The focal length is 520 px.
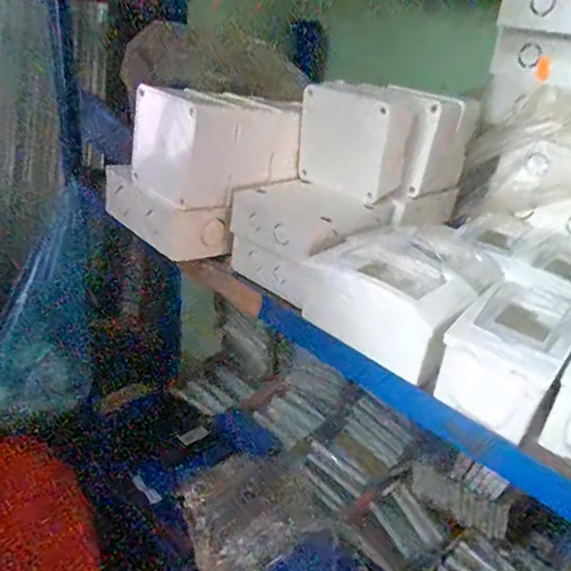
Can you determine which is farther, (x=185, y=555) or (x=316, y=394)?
(x=316, y=394)

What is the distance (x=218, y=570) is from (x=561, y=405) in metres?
0.563

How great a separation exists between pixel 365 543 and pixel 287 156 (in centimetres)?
60.7

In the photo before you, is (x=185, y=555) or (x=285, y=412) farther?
(x=285, y=412)

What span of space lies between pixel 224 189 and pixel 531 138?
1.137 feet

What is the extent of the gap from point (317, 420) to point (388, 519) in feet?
0.739

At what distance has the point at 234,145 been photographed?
1.672 feet

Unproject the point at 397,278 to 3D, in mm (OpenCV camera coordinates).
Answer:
(90, -6, 418)

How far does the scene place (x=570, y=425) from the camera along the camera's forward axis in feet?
1.133

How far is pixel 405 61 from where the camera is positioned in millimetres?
915

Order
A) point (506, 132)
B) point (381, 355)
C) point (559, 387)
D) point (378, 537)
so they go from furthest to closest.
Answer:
point (378, 537), point (506, 132), point (381, 355), point (559, 387)

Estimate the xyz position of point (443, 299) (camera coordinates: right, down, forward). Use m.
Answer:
(0.118, 0.010, 0.388)

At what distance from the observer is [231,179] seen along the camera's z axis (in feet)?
1.749

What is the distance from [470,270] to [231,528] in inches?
21.82

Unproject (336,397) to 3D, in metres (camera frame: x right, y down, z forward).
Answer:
(0.100, 0.222, 1.028)

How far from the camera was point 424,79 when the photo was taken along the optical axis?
0.949 meters

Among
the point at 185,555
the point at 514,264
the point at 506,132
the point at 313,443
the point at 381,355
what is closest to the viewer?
the point at 381,355

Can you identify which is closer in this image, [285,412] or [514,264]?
[514,264]

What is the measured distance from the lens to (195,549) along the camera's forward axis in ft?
2.425

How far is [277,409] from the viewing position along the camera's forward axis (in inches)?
40.68

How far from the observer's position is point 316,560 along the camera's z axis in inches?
30.05

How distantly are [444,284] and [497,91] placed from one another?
1.075 feet

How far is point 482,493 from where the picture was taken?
800 millimetres
